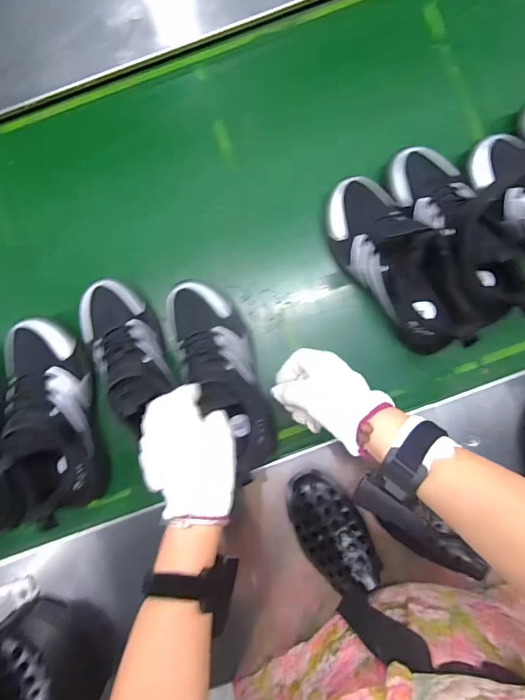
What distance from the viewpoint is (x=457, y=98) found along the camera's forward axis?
0.57 metres

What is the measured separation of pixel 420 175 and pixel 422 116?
140 millimetres

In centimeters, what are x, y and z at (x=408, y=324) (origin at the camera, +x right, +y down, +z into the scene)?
(17.9, -3.2, 51.5)

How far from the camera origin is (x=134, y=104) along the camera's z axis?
1.943ft

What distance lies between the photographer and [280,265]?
0.74 meters

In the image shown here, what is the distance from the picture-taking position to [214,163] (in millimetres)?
662

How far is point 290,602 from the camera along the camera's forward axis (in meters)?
0.61

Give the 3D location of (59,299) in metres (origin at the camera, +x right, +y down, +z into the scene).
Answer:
(-0.296, -0.075, 0.608)

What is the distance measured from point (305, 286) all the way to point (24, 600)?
0.61 metres

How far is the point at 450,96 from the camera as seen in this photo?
57.0 centimetres

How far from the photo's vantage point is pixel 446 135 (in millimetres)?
589

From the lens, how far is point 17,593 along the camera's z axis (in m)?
0.55

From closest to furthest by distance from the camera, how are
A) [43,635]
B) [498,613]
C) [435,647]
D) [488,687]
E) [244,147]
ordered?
[488,687]
[435,647]
[498,613]
[43,635]
[244,147]

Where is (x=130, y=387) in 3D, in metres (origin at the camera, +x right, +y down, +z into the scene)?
(-0.150, 0.042, 0.478)

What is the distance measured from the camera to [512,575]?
31.4 cm

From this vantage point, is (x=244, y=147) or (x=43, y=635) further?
(x=244, y=147)

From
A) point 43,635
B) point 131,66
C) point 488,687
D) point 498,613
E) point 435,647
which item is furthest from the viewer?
point 131,66

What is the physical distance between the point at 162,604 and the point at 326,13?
0.77 metres

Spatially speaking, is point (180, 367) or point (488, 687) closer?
point (488, 687)

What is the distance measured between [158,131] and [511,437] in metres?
0.66

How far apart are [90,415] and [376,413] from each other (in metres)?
0.37

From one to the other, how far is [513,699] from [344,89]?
70.2cm
